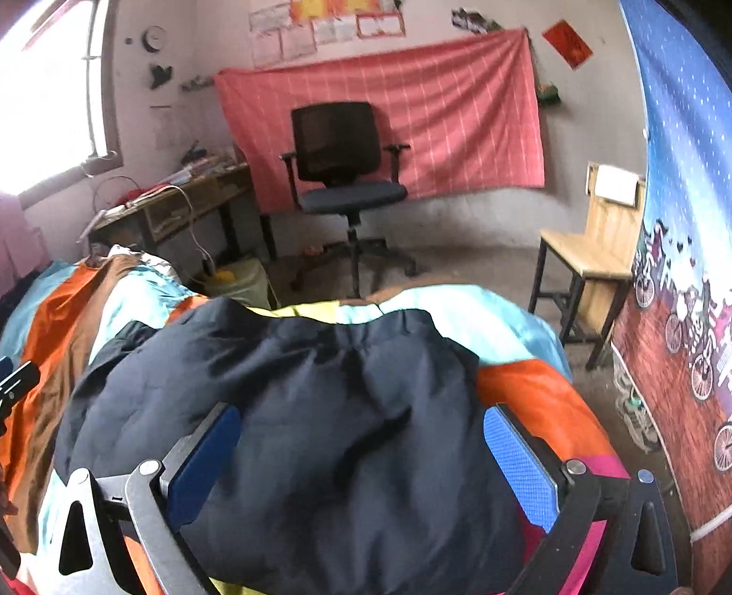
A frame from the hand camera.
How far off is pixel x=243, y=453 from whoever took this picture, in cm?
Approximately 16.7 centimeters.

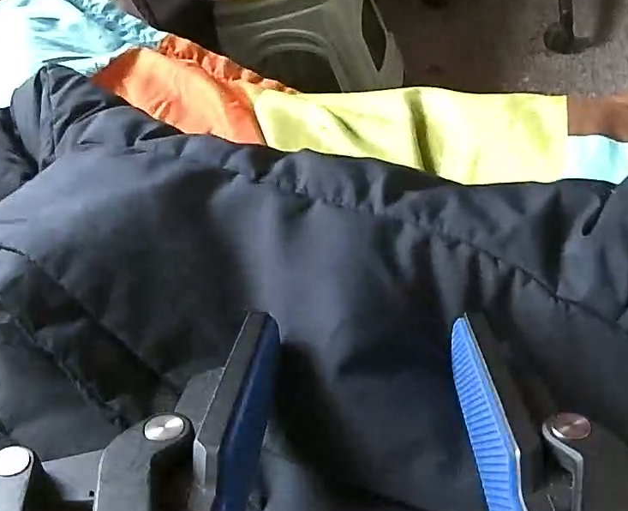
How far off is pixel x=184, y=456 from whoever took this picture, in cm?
Approximately 7.8 centimeters.

